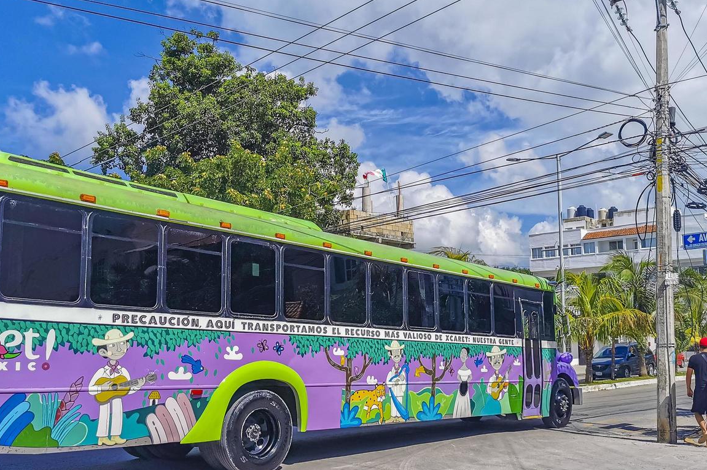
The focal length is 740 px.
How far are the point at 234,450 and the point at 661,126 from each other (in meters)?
9.93

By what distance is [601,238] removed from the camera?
195 ft

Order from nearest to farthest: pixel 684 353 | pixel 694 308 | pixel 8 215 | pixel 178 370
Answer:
pixel 8 215, pixel 178 370, pixel 694 308, pixel 684 353

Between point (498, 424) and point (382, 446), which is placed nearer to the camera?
point (382, 446)

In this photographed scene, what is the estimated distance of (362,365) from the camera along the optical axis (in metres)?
10.7

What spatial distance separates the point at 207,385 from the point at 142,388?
0.86 meters

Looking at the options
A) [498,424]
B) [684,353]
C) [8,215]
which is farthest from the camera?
[684,353]

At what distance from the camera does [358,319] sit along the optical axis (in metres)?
10.8

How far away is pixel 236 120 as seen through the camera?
966 inches

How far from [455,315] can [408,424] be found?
377cm

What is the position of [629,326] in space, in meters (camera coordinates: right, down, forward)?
(10.42, 3.47, 27.45)

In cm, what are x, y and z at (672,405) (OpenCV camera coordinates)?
(565, 301, 1279)

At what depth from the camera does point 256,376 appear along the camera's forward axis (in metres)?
9.03

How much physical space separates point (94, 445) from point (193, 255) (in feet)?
7.65

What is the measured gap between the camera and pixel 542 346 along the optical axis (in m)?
14.9

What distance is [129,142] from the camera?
81.2ft

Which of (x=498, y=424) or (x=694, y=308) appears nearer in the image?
(x=498, y=424)

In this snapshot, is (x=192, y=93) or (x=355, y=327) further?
(x=192, y=93)

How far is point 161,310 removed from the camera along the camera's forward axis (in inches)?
322

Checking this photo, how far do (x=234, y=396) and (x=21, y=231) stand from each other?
3203 mm

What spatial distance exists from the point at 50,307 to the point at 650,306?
27661 millimetres

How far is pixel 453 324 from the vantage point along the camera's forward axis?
41.7ft

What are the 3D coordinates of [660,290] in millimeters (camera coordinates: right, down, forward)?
(5566, 1009, 13177)
